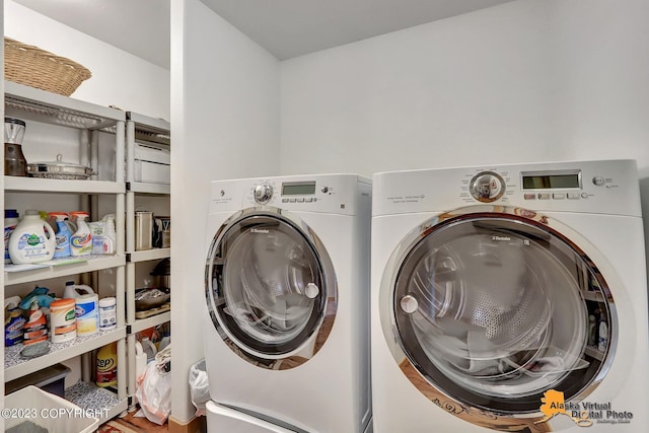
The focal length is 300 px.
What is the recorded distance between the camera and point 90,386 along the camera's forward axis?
1768mm

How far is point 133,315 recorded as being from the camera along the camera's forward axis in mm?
1715

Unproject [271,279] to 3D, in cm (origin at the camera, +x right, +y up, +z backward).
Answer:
(-21, -25, -121)

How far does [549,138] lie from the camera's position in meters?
1.46

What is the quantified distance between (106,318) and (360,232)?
151cm

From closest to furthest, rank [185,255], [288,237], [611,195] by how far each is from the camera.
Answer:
1. [611,195]
2. [288,237]
3. [185,255]

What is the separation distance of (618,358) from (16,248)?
7.16 feet

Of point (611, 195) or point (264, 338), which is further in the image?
point (264, 338)

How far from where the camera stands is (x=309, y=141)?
2.03 metres

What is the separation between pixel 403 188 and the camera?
905 mm

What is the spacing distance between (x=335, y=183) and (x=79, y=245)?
147cm

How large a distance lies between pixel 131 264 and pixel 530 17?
2.45m

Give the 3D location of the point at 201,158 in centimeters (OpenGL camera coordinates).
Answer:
(-61, 29, -149)

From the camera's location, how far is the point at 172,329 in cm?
143

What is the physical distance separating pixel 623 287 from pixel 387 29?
1659 millimetres

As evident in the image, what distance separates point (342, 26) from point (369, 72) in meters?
0.29

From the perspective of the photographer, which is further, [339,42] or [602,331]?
[339,42]

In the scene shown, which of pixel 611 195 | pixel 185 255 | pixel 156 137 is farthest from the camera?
pixel 156 137

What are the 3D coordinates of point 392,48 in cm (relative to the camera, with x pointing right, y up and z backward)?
(40, 99, -178)

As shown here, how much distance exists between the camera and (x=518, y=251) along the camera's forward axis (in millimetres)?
832

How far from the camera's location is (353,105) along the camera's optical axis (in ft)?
6.16

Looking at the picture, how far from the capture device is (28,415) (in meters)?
1.29

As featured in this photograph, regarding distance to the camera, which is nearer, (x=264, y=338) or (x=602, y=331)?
(x=602, y=331)
